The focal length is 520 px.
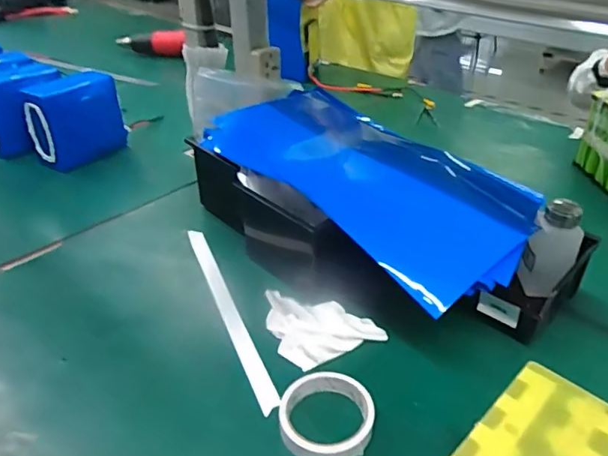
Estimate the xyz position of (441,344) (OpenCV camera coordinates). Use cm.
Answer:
(16.2, 13.6, 59.7)

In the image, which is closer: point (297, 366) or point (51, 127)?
point (297, 366)

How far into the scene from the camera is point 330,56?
145.6 cm

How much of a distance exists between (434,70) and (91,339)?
6.986ft

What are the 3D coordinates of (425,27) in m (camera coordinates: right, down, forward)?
(0.512, -0.844, 2.131)

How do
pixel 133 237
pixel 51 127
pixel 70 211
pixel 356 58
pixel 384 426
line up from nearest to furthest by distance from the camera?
pixel 384 426 → pixel 133 237 → pixel 51 127 → pixel 70 211 → pixel 356 58

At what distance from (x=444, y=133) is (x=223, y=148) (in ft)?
1.69

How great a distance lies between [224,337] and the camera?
0.60 m

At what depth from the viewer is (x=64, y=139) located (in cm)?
93.3

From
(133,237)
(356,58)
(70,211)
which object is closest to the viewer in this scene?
(133,237)

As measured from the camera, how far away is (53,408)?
540 millimetres

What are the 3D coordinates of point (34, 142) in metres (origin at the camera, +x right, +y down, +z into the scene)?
(-0.458, -0.147, 0.917)

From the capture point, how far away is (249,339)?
603 millimetres

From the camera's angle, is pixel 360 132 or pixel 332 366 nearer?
pixel 332 366

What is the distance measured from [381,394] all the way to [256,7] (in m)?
0.59

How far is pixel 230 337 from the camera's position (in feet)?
1.97

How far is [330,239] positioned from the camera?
60.7 cm

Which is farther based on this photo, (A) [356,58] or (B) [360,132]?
(A) [356,58]

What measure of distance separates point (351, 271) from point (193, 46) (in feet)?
1.64

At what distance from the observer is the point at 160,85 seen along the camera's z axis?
1.35 meters

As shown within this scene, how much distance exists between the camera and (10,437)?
51.9 cm

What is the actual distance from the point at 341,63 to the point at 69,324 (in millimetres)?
1096

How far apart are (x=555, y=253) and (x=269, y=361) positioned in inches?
14.32
